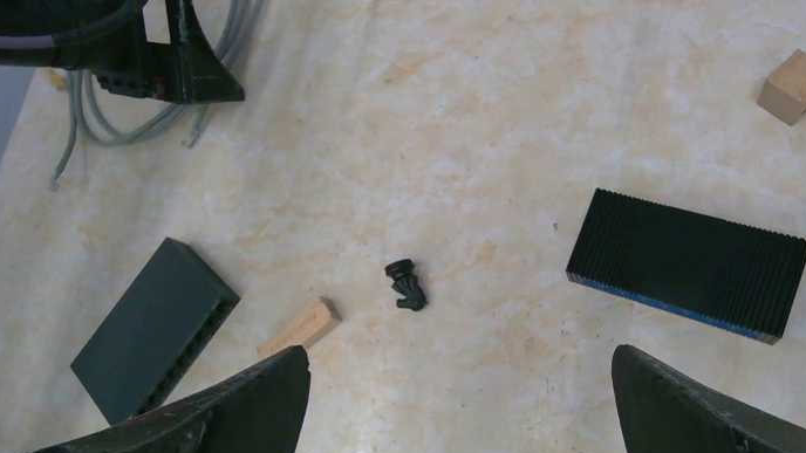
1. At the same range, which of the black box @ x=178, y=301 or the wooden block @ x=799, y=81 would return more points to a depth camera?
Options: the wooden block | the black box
the black box
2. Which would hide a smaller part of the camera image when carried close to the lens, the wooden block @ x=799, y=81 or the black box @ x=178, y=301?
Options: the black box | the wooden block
the wooden block
